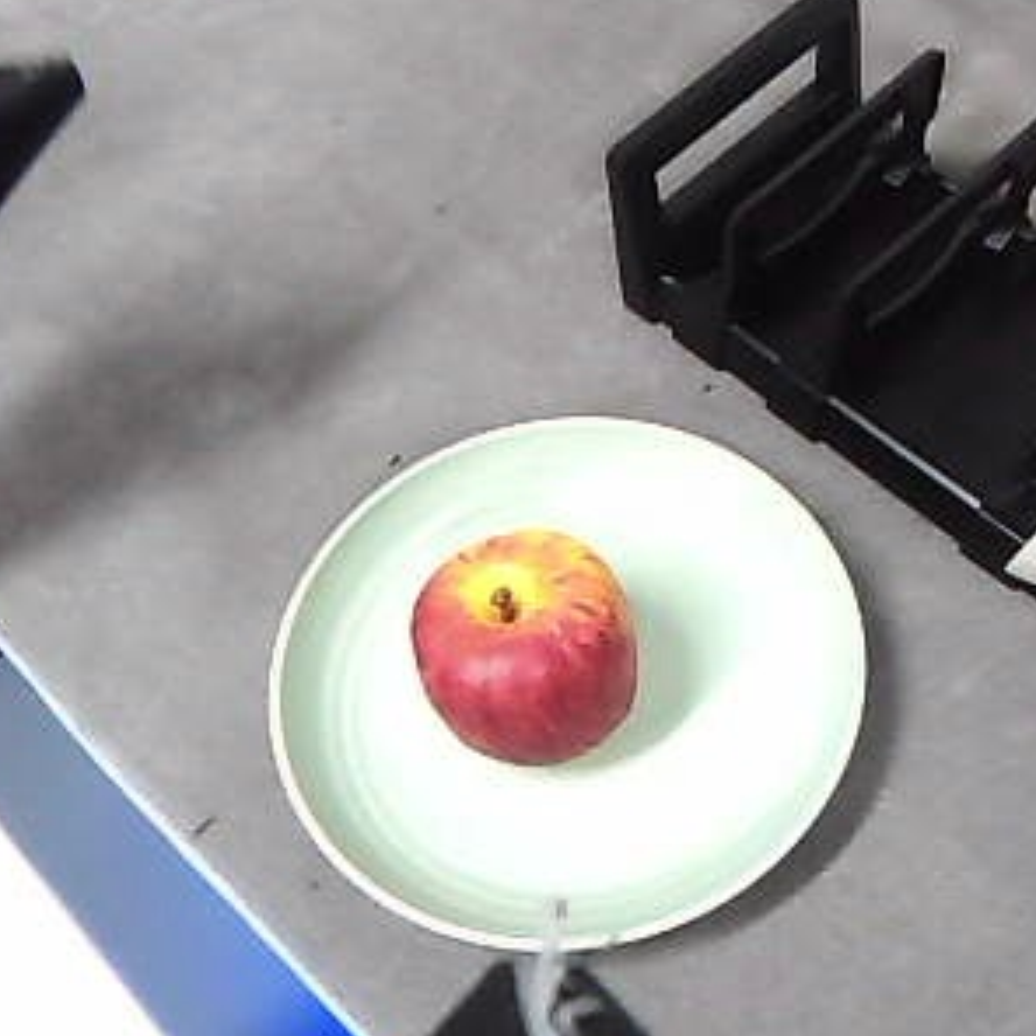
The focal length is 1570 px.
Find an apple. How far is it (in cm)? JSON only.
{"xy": [523, 645], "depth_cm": 47.7}
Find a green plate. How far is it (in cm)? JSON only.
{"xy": [743, 722], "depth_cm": 52.7}
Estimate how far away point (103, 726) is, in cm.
56.1
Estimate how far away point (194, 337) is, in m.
0.637
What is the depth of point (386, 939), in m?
0.515
